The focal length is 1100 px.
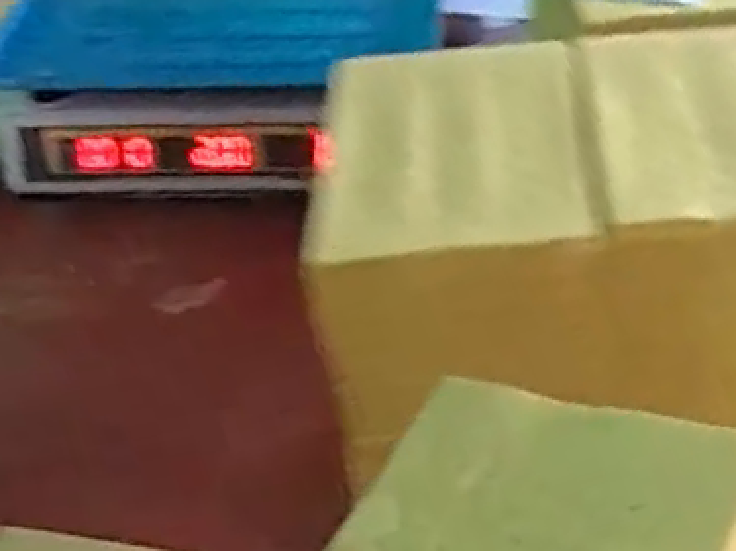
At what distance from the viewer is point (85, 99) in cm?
77.3

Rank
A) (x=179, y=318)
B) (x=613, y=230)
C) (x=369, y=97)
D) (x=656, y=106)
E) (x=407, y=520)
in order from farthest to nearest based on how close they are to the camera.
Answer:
(x=179, y=318) > (x=369, y=97) > (x=656, y=106) > (x=613, y=230) > (x=407, y=520)

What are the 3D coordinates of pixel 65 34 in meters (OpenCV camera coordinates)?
(-0.221, -0.177, 0.827)

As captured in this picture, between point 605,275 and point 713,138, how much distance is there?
0.084 meters

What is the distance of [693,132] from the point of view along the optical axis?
18.49 inches

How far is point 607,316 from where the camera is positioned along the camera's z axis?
45.4cm

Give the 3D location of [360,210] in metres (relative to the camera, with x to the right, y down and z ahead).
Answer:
(-0.003, -0.028, 0.476)

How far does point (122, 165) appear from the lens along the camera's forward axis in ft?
2.603

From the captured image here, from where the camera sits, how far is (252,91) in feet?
2.480

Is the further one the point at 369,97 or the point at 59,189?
the point at 59,189

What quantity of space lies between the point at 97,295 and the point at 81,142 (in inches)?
4.26

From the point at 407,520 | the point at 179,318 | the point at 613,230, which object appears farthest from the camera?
the point at 179,318

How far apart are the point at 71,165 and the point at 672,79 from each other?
455 millimetres

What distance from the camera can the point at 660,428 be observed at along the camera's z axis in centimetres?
31.2

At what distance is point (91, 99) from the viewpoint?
0.772m

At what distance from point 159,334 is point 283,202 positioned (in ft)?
0.432

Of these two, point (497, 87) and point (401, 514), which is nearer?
point (401, 514)

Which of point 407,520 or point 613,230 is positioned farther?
point 613,230

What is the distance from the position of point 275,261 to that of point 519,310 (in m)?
0.332

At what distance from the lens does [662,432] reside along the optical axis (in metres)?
0.311

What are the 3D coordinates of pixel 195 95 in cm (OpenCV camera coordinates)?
(-11.7, -12.3, 76.0)

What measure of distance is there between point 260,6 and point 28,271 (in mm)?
257

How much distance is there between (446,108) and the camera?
19.98 inches
